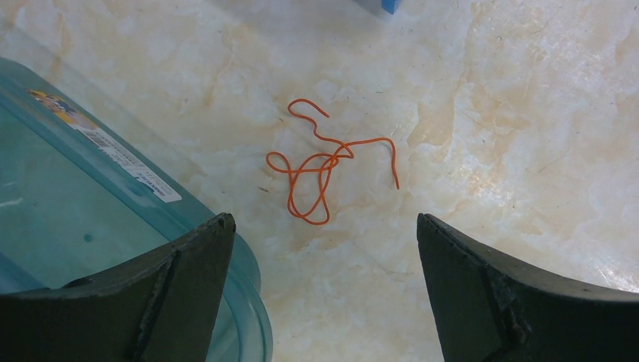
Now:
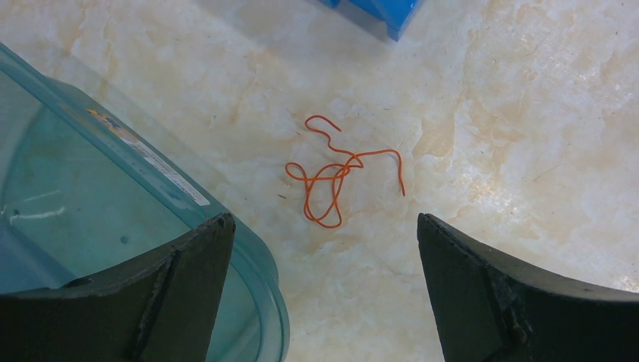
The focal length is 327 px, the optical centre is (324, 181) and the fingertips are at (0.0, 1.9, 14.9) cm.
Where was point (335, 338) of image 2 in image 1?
[323, 340]
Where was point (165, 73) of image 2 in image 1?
[127, 49]
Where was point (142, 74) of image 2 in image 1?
[101, 50]
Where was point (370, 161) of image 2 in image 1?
[361, 151]
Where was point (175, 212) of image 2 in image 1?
[135, 210]
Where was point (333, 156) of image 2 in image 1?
[320, 145]
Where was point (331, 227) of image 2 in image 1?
[317, 223]
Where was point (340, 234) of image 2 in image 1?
[328, 231]
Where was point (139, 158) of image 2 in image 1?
[94, 150]
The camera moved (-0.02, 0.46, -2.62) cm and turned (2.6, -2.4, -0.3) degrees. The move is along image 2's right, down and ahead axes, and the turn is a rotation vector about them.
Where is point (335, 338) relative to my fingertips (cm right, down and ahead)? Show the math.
Same point in image 1: (323, 340)
Lens distortion: small
Without the rotation = (323, 340) rotated by (-2.6, 2.4, 0.3) degrees = (336, 359)
Parallax in y = 359 − 338 = 21 px
Pixels from centre = 359 − 181 = 178 px
Depth = (focal length × move down − pixels from centre × move ahead) ÷ parallax = (327 × 0.46 − 178 × (-2.62)) ÷ 21 = (150.42 − (-466.36)) ÷ 21 = 616.78 ÷ 21 = 29.4 cm
Right of the camera = (x − centre x) × depth ÷ focal length = (335 − 324) × 29.4 ÷ 327 = 1.0 cm
Down from the camera = (y − centre y) × depth ÷ focal length = (338 − 181) × 29.4 ÷ 327 = 14.1 cm
Offset = (right, down, depth) − fingertips = (1.0, 14.1, 29.4) − (0.0, 1.9, 14.9) = (1.0, 12.2, 14.5) cm
Would the fingertips close on that exact spot? no
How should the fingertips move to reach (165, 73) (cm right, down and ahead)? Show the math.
Same point in image 1: (127, 49)
Lens distortion: small
Without the rotation = (127, 49) rotated by (-2.6, 2.4, 0.3) degrees = (149, 68)
Parallax in x = 149 − 165 = -16 px
Pixels from centre = 149 − 324 = -175 px
Depth = (focal length × move right − pixels from centre × move ahead) ÷ parallax = (327 × (-0.02) − (-175) × (-2.62)) ÷ (-16) = (-6.54 − 458.5) ÷ (-16) = -465.04 ÷ (-16) = 29.1 cm
Right of the camera ≈ -14.3 cm
Down from the camera ≈ -9.7 cm
Offset = (right, down, depth) − fingertips = (-14.3, -9.7, 29.1) − (0.0, 1.9, 14.9) = (-14.3, -11.6, 14.2) cm
Would the fingertips close on that exact spot? no
